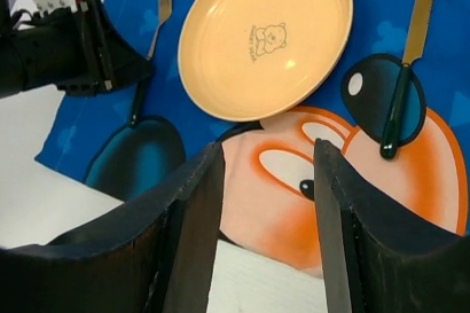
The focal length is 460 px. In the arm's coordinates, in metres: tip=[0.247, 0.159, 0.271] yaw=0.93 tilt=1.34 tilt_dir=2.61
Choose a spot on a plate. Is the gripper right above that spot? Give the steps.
Plate: at (265, 32)
Where the gripper would land: (422, 238)
Error right in the image ~ -0.129 m
Error up in the image ~ 0.215 m
Image right, in the arm's axes = (cos(yaw), sin(yaw)) = (cos(0.93), sin(0.93)) = (0.598, 0.802)
Image up, in the arm's axes = (-sin(yaw), cos(yaw)) = (-0.802, 0.598)
Move = error right * image right + error up * image up = -0.129 * (0.598, 0.802) + 0.215 * (-0.802, 0.598) = (-0.250, 0.025) m
Target = tip + move = (0.247, 0.159) + (-0.250, 0.025) = (-0.003, 0.184) m
Length of the move = sqrt((-0.250)**2 + 0.025**2) = 0.251 m
Lined up (within 0.02 m)? 0.251 >= 0.02, so no
